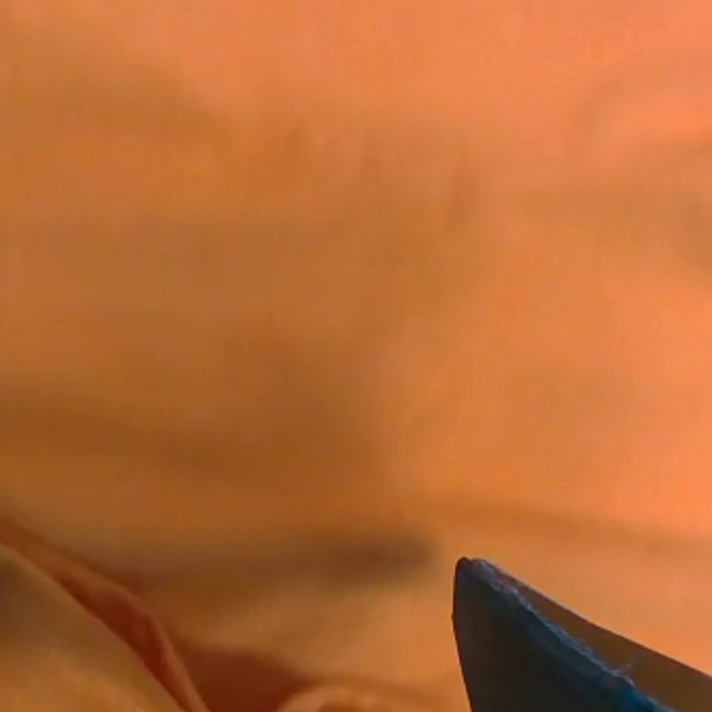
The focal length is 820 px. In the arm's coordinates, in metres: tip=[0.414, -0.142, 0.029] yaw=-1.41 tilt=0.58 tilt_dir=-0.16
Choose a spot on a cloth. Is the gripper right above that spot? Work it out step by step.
Cloth: at (224, 282)
Where the gripper would land: (199, 540)
Gap right in the picture ≈ 0.005 m
Gap up in the picture ≈ 0.051 m
Picture right, in the arm's axes = (cos(yaw), sin(yaw)) = (cos(-1.41), sin(-1.41)) = (0.160, -0.987)
Picture up, in the arm's axes = (-sin(yaw), cos(yaw)) = (0.987, 0.160)
Move = gap right * picture right + gap up * picture up = 0.005 * (0.160, -0.987) + 0.051 * (0.987, 0.160) = (0.051, 0.003) m
Goal = tip + move = (0.414, -0.142) + (0.051, 0.003) = (0.465, -0.139) m
Distance to move = sqrt(0.051^2 + 0.003^2) = 0.051 m
Lined up (within 0.02 m)? 0.051 >= 0.02, so no
